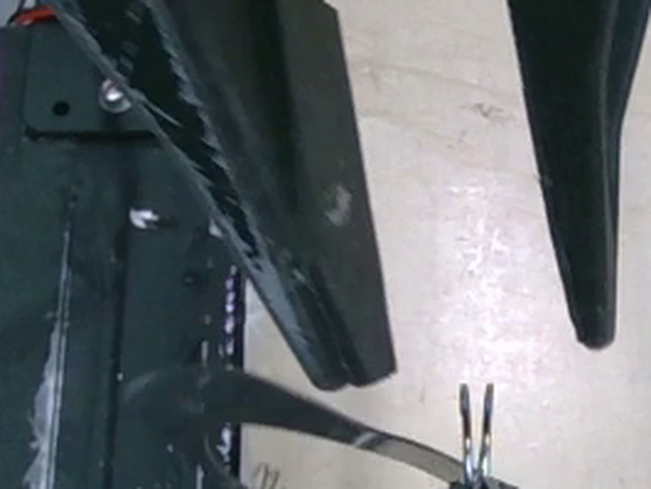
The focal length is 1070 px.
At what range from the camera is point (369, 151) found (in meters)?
0.415

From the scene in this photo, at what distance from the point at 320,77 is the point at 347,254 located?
0.078ft

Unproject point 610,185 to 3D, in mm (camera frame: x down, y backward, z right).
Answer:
(-7, -115, 31)

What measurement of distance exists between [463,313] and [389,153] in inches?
2.76

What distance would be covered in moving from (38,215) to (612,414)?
0.724ft

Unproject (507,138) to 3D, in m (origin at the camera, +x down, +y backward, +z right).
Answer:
(-0.041, -0.411, 0.072)

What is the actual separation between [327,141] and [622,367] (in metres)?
0.263

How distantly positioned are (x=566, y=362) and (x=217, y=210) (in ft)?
0.900

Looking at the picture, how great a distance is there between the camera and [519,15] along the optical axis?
0.102 m

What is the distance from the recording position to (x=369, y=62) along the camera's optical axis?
0.429 meters

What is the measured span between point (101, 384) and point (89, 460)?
2.7 cm

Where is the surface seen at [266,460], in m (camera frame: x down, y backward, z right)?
(0.075, -0.377, -0.019)

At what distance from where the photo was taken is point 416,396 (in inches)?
14.90

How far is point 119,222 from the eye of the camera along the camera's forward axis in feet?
1.342

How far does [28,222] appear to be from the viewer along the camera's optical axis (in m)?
0.410

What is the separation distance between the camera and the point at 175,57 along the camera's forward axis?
0.113 metres

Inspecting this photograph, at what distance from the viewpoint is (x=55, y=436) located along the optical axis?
1.251 ft

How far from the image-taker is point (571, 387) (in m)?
0.374
